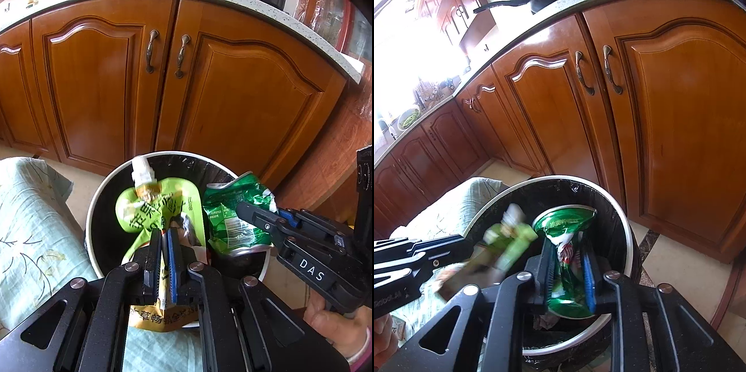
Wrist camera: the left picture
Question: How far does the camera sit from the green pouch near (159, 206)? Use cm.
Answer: It's roughly 13.0cm from the lens.

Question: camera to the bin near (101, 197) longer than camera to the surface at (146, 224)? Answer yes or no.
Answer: Yes

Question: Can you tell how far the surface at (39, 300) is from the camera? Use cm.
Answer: About 9.8cm from the camera.

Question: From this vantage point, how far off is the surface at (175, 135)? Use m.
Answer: The surface at (175, 135) sits about 0.492m away.

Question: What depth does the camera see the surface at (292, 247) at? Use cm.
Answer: The surface at (292, 247) sits about 9.6cm away.

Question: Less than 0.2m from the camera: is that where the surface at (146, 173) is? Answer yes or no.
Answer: Yes

